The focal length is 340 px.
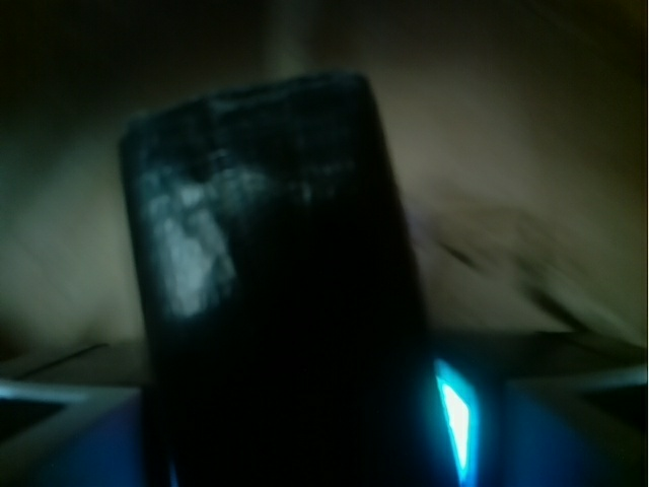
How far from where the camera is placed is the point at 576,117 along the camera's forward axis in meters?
0.066

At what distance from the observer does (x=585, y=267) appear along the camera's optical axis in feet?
0.213

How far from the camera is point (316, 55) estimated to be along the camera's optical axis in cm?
7.2

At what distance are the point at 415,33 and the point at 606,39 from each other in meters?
0.048

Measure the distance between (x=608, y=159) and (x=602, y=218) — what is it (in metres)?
0.013

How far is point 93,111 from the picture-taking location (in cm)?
7.5

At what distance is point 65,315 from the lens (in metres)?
0.072

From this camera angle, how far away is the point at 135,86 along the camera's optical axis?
7.5 cm

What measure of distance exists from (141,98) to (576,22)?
0.103m

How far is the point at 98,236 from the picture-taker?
73 millimetres

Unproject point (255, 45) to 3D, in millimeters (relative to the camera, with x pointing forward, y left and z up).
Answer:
(73, 12, 46)

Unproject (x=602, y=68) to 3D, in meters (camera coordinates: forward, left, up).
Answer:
(0.068, -0.067, 0.041)

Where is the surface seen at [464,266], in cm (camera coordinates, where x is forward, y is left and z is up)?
(6.7, -3.2, -0.4)

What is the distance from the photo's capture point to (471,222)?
67mm

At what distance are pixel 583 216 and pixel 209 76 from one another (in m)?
0.086

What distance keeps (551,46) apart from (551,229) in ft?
0.136

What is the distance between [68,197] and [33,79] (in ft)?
0.113

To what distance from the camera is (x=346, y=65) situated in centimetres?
7.1
